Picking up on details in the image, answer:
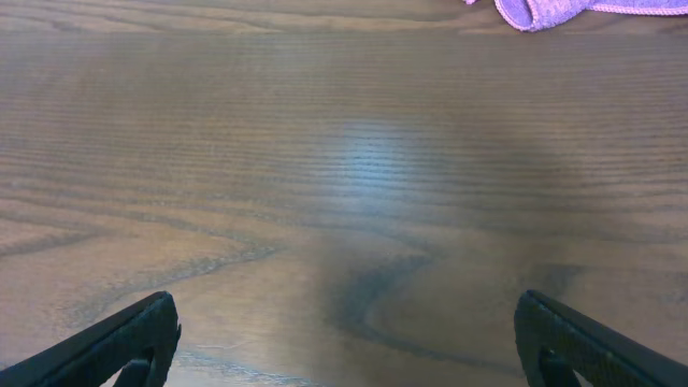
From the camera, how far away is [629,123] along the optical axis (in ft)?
0.704

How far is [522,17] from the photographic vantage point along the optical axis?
26.0 cm

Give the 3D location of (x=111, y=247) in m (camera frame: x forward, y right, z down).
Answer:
(0.198, -0.131, 0.032)

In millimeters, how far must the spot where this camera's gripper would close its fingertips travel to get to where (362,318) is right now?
82

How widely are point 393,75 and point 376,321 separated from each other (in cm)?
16.5

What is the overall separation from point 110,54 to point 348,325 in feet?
0.913

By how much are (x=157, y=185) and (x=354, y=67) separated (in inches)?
6.11

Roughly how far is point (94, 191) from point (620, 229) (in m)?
0.306

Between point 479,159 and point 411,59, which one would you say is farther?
point 411,59

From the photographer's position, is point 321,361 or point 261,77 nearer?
point 321,361

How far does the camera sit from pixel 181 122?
0.239m

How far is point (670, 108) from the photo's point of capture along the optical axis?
0.218 metres

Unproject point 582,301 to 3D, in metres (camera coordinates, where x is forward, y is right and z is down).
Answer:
(0.168, 0.118, 0.053)

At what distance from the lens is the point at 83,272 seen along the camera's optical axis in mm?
192

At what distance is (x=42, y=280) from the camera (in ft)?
0.629

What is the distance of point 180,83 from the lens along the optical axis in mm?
256

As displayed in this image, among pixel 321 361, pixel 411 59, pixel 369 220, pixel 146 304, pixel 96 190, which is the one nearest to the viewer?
pixel 146 304

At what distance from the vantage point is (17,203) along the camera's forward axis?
0.216 m

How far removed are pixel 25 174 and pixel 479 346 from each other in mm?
292

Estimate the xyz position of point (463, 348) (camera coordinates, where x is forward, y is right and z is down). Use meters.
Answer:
(0.162, 0.058, 0.073)

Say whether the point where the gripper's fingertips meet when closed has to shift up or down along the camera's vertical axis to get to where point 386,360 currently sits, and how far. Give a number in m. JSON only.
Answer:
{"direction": "down", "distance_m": 0.044}

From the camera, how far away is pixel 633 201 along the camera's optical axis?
191 mm

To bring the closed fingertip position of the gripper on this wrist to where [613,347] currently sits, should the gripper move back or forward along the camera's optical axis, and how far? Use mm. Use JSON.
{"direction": "back", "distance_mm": 32}

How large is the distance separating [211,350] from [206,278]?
1.43 inches

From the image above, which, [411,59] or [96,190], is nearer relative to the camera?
[96,190]

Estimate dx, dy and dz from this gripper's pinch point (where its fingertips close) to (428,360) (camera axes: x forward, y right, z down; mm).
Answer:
(66, 41, 43)

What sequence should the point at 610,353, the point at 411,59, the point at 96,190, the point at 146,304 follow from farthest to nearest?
the point at 411,59 → the point at 96,190 → the point at 146,304 → the point at 610,353
